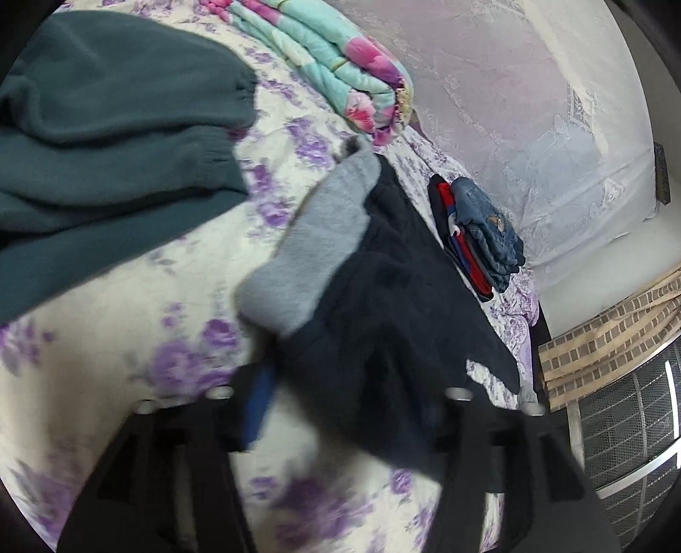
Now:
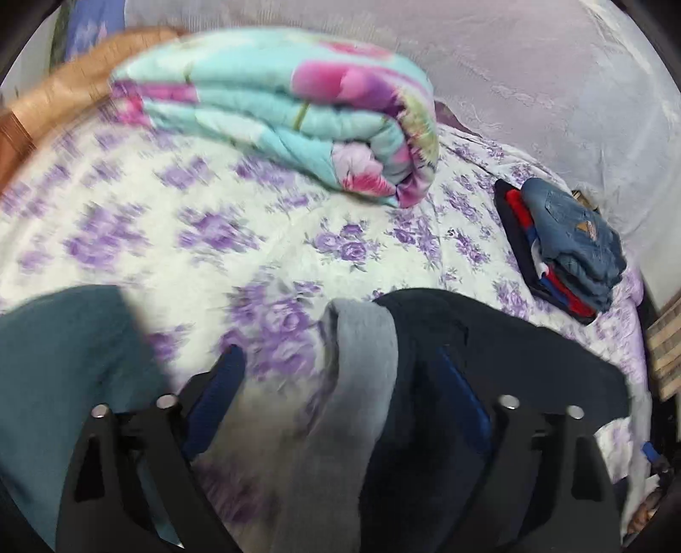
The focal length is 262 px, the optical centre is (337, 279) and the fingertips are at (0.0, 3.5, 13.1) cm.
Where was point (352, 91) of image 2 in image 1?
[378, 65]
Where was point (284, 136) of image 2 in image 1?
[324, 70]
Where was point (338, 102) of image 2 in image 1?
[365, 67]
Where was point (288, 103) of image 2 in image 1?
[336, 54]
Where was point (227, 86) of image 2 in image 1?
[302, 25]
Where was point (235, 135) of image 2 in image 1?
[291, 55]
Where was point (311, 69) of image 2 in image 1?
[361, 43]
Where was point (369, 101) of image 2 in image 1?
[383, 75]
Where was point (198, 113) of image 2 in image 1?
[273, 30]
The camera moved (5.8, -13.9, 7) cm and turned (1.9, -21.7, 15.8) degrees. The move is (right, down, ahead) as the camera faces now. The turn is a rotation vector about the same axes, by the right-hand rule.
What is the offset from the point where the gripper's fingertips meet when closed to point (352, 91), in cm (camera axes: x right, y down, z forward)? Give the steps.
Same point in image 1: (378, 65)
Lens distortion: too large to triangulate
Estimated depth ≈ 17.8 cm
Right of the camera ≈ 1.2 cm
Down from the camera ≈ -15.8 cm
Offset = (right, down, depth) - fingertips = (1.2, -15.8, 17.8) - (0.0, 3.5, 13.1) = (1.2, -19.3, 4.7) cm
Is that point where the fingertips would close? no
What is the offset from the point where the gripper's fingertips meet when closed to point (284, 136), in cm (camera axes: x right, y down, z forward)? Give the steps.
Same point in image 1: (324, 70)
Lens distortion: too large to triangulate
Estimated depth ≈ 21.0 cm
Right of the camera ≈ -4.9 cm
Down from the camera ≈ -13.1 cm
Offset = (right, down, depth) - fingertips = (-4.9, -13.1, 21.0) - (0.0, 3.5, 13.1) = (-4.9, -16.6, 7.9) cm
Is that point where the fingertips would close? no
